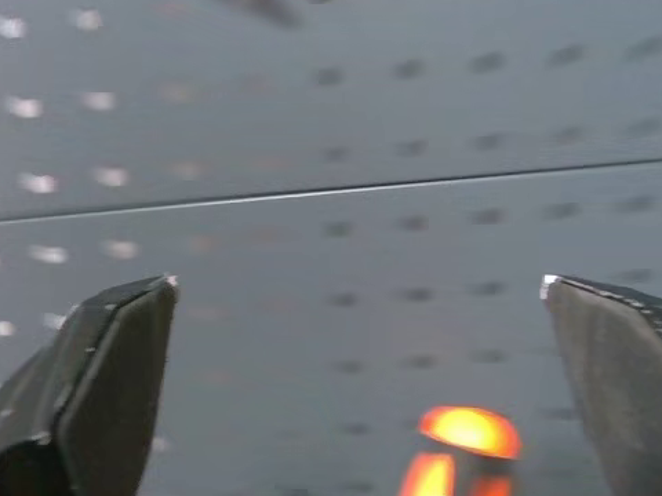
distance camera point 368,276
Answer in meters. 0.188 meters
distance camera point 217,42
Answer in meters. 0.173 meters
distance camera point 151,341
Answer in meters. 0.087 meters
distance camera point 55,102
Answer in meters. 0.178 meters
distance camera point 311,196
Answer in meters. 0.184 meters
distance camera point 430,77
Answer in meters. 0.174 meters
